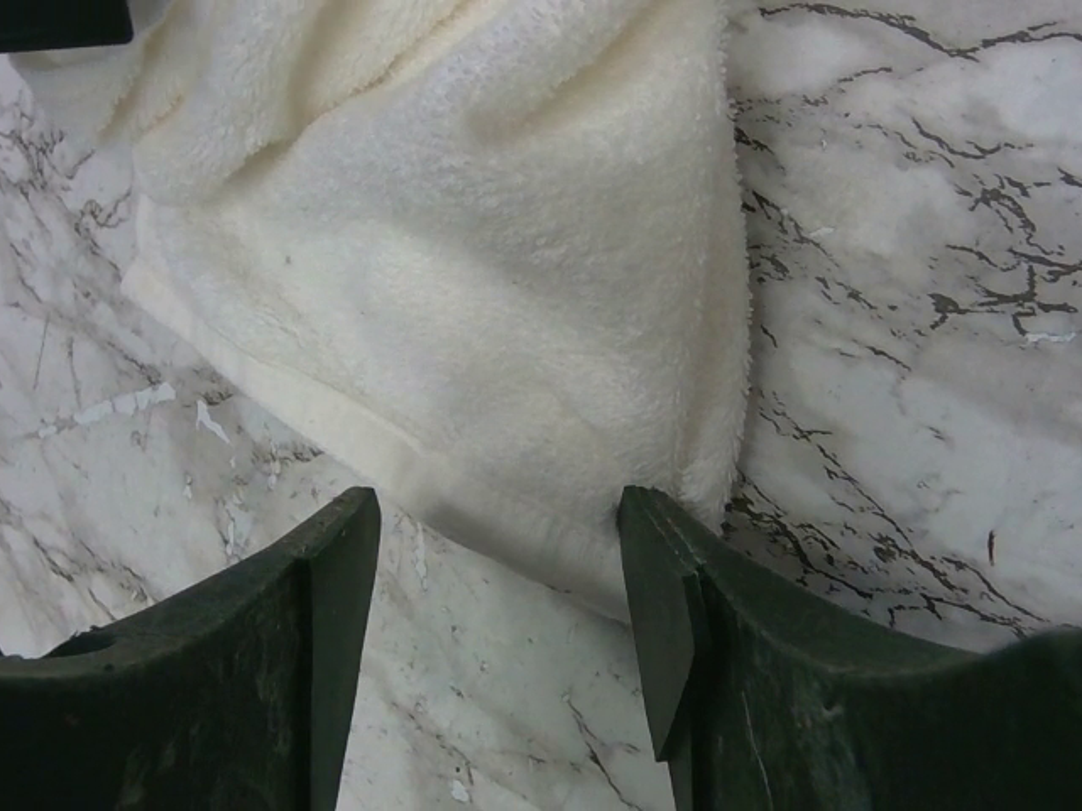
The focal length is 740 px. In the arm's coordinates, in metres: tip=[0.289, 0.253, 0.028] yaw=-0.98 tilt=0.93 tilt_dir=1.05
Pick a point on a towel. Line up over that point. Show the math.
Towel: at (443, 223)
Spot straight below the gripper: (529, 492)
Gap right in the picture: about -0.012 m
Gap up in the picture: about 0.056 m
Picture right, in the arm's axes = (cos(yaw), sin(yaw)) = (cos(-0.98), sin(-0.98)) = (0.557, -0.830)
Picture up, in the arm's axes = (-sin(yaw), cos(yaw)) = (0.830, 0.557)
Move = gap right * picture right + gap up * picture up = -0.012 * (0.557, -0.830) + 0.056 * (0.830, 0.557) = (0.040, 0.041) m
Goal = tip + move = (0.289, 0.253) + (0.040, 0.041) = (0.329, 0.294) m
Distance to move = sqrt(0.040^2 + 0.041^2) = 0.057 m
Lined up before moving (within 0.02 m)? 0.057 >= 0.02, so no
